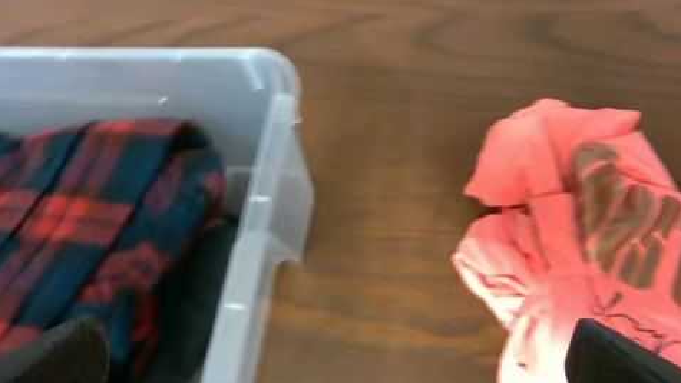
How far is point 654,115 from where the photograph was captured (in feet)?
1.120

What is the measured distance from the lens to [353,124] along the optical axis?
38.3 cm

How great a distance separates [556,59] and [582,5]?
0.060 meters

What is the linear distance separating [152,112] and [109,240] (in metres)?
0.099

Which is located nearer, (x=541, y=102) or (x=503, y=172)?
(x=503, y=172)

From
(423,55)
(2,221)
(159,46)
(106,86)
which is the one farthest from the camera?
(159,46)

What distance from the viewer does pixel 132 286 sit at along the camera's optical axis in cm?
24.4

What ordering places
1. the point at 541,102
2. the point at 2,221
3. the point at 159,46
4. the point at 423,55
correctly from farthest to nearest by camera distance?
1. the point at 159,46
2. the point at 423,55
3. the point at 541,102
4. the point at 2,221

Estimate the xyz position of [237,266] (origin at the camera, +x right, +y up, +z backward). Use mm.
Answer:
(-47, -34, -211)

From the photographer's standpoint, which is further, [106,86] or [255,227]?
[106,86]

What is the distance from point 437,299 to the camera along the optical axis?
0.319 metres

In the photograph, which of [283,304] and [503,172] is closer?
[503,172]

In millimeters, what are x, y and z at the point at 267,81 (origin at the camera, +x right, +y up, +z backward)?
(-41, 62, -260)

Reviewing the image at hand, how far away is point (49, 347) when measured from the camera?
0.075m

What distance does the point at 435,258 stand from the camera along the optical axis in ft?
1.081

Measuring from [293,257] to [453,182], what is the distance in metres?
0.131

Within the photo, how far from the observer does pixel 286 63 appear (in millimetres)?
249

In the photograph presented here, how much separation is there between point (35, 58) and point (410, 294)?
28.4 centimetres

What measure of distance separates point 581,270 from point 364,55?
0.806ft

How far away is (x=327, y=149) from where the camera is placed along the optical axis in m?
0.378

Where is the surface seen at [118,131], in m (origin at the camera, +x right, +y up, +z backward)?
(-0.141, 0.038, -0.292)

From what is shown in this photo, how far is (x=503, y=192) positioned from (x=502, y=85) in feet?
0.380

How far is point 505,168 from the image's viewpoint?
29.8cm
